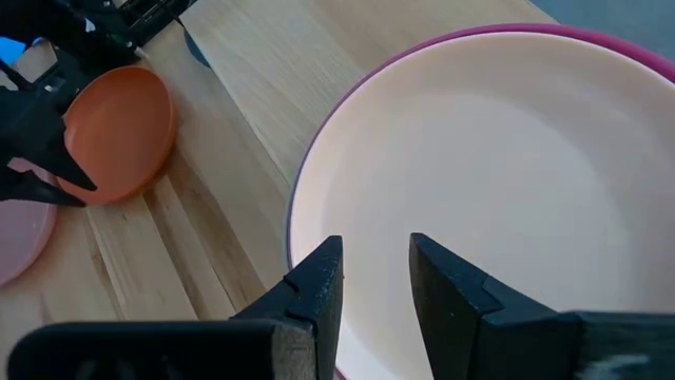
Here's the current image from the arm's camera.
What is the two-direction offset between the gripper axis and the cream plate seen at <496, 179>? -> Right by 6.6 cm; up by 0.1 cm
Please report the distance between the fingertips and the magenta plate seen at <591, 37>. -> 13.8 cm
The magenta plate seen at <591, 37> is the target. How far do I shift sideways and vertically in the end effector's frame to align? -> Right by 9.9 cm; up by 6.7 cm
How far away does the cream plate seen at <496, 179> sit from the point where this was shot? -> 17.3 cm
